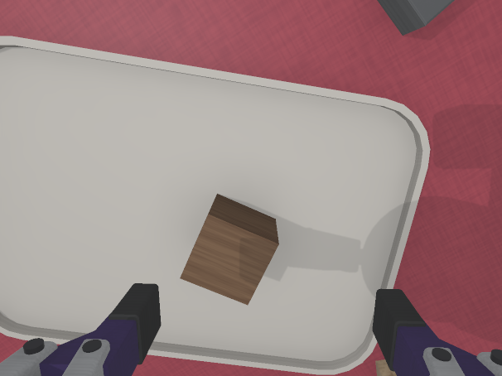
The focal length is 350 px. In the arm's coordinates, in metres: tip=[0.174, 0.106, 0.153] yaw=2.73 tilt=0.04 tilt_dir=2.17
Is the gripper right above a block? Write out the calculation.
Block: pixel (232, 250)
Where the gripper would land: (263, 210)
Gap right in the image ≈ -0.018 m
Gap up in the image ≈ -0.010 m
Image right, in the arm's axes = (cos(yaw), sin(yaw)) = (cos(2.73), sin(2.73)) = (-0.916, 0.400)
Image up, in the arm's axes = (-sin(yaw), cos(yaw)) = (-0.400, -0.916)
Move = gap right × image right + gap up × image up = -0.018 × (-0.916, 0.400) + (-0.010) × (-0.400, -0.916) = (0.020, 0.002) m
New position = tip + move = (0.174, 0.106) + (0.020, 0.002) = (0.194, 0.108) m
Distance to move = √(0.020² + 0.002²) = 0.02010 m
Lined up (within 0.02 m)? 0.02010 ≥ 0.02, so no
